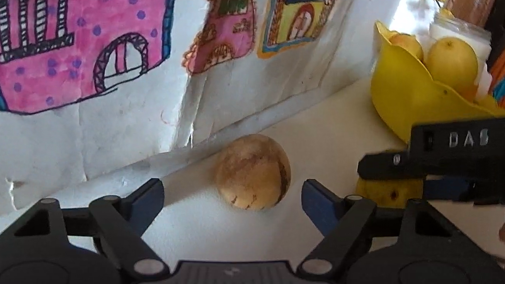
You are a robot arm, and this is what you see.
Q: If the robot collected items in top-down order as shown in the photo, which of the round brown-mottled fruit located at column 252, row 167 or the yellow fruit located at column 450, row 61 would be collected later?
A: The round brown-mottled fruit.
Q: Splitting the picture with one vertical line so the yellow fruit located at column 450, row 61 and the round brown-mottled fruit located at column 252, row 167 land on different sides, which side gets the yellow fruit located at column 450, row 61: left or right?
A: Right.
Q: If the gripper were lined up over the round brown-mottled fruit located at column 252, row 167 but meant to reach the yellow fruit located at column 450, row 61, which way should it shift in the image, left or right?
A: Right.
